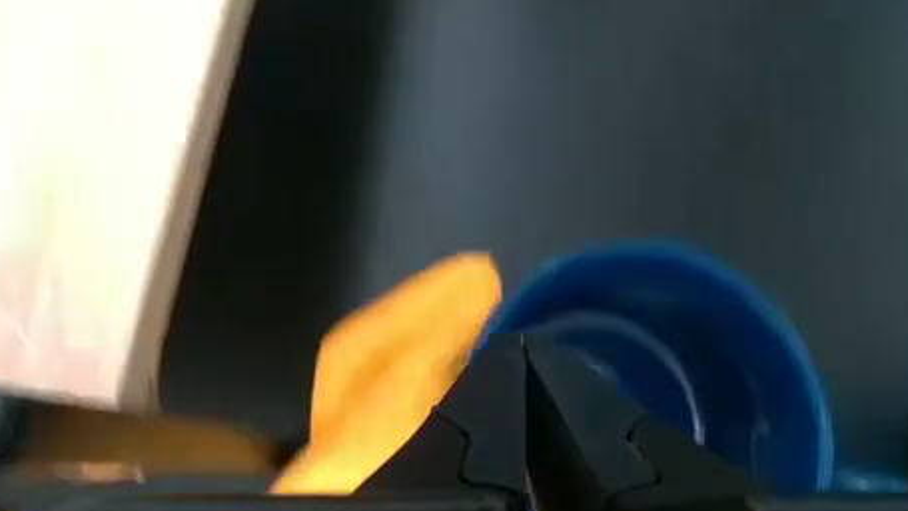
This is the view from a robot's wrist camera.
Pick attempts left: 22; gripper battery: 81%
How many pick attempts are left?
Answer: There are 22 pick attempts left.
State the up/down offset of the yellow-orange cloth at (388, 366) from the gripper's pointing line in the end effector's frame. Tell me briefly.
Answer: Target offset 6.9 cm down.
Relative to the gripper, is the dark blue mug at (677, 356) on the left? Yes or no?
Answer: No.
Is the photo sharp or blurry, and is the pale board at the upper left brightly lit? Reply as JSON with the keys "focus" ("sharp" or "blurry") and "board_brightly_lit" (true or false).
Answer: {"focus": "blurry", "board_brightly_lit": true}
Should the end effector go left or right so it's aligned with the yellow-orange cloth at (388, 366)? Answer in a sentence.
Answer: Pretty sure it's left.
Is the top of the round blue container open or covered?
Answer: The top of the round blue container is open.
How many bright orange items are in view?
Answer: There is one bright orange item in view.
